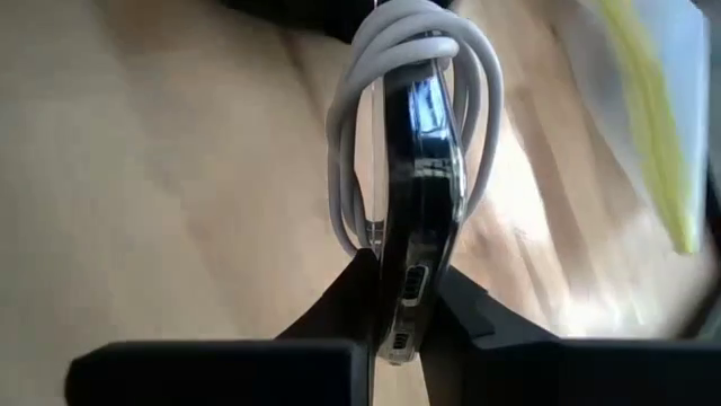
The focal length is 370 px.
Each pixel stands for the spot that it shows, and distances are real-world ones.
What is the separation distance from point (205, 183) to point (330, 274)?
3.45 inches

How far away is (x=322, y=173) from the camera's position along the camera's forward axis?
22.4cm

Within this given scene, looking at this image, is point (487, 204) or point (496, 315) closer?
point (496, 315)

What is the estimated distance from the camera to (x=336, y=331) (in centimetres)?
6.0

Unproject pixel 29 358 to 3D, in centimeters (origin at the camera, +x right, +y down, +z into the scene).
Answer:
(-14.0, 6.5, 15.3)

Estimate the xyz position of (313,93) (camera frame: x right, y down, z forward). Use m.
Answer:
(-0.029, -0.069, 0.227)

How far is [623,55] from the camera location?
32.2 cm

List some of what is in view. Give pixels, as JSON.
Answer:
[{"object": "white cable", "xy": [492, 135]}]

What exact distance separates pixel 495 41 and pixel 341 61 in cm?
16.0

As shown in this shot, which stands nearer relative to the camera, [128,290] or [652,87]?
[128,290]

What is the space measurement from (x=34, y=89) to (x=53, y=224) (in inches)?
2.40

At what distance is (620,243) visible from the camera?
1.270 feet

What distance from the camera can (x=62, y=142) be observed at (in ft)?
0.538

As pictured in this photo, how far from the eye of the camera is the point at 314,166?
22.2cm

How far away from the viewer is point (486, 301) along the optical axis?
7.1 centimetres

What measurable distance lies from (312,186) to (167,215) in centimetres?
8.0

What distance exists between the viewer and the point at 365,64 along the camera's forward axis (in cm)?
7.1

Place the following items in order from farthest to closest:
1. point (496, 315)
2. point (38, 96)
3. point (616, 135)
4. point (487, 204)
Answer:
point (616, 135) → point (487, 204) → point (38, 96) → point (496, 315)
